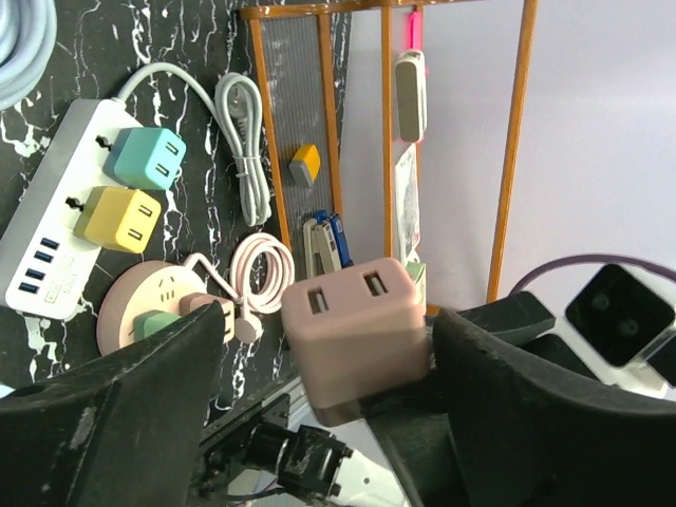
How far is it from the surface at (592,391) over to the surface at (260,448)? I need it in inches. 22.5 in
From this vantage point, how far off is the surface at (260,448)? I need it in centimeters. 56.8 cm
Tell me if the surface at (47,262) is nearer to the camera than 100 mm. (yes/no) no
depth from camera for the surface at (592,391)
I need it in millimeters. 69 mm
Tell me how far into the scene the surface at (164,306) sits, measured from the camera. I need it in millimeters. 374 mm
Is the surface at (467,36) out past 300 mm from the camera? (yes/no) yes
